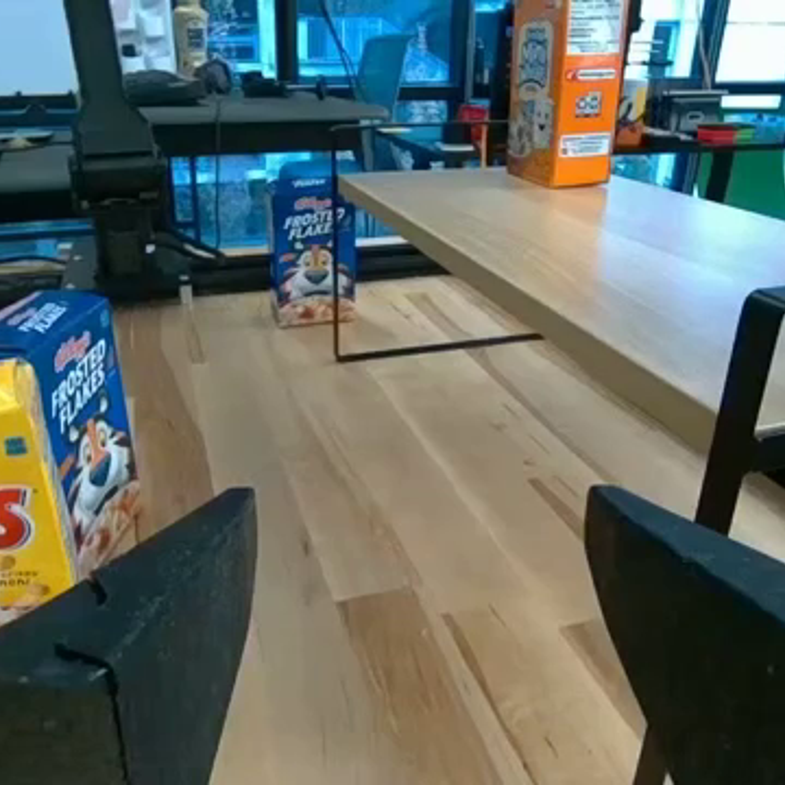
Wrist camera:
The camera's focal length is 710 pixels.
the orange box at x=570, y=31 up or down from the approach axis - up
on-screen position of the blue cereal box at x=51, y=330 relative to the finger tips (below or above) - above
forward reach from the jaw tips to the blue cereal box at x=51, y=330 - 19 cm
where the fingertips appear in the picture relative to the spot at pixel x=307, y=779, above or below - above
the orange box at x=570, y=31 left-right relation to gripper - right
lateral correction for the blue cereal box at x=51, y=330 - 14 cm to the left
